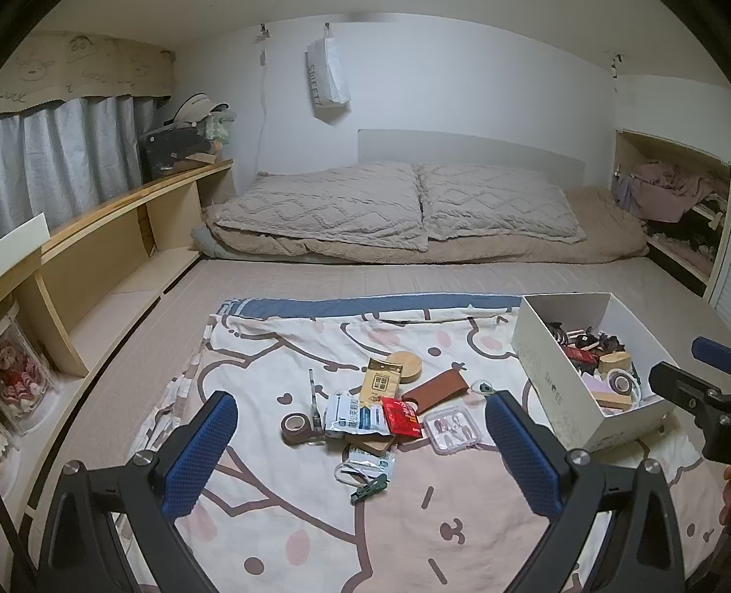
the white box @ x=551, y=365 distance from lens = 39.2 centimeters.
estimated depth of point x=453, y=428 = 38.8 centimeters.
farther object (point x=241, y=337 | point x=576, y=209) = Point x=576, y=209.
